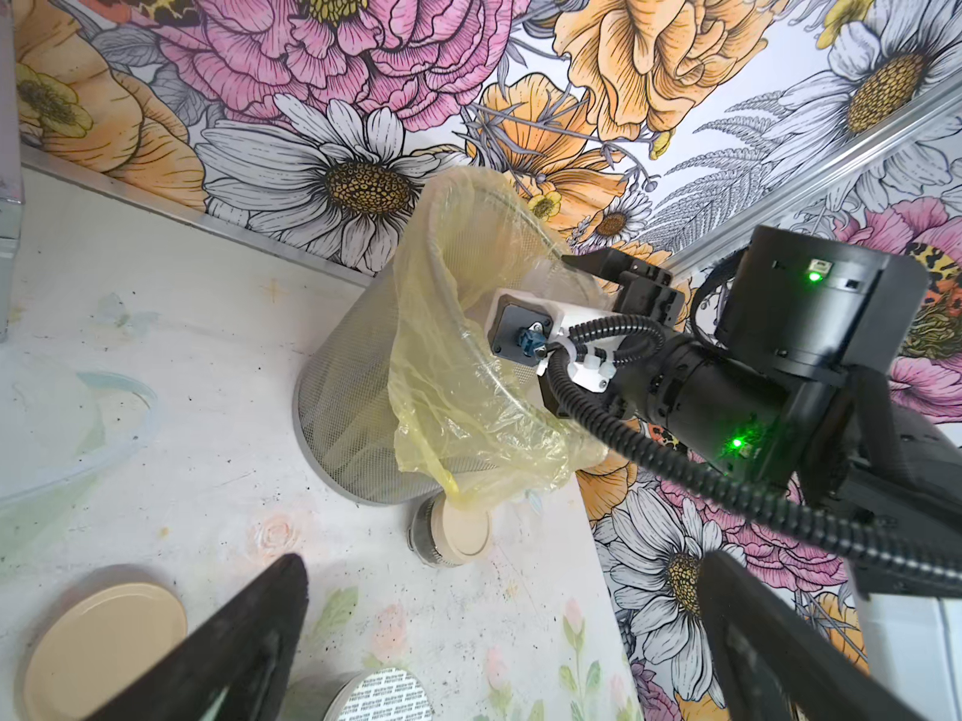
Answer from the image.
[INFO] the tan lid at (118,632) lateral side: left
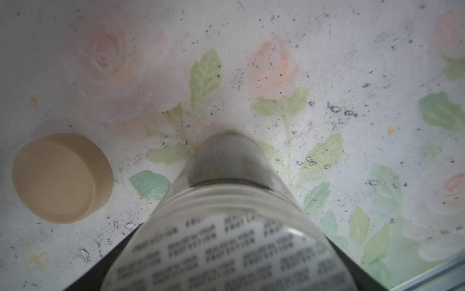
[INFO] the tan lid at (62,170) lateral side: left
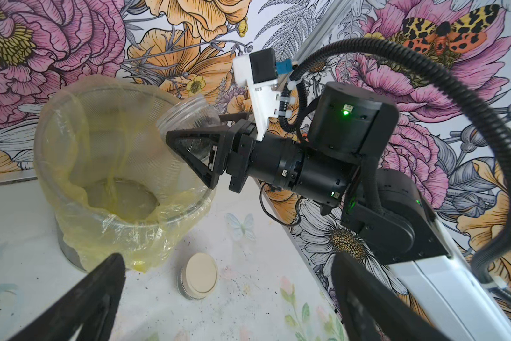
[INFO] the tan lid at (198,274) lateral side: left
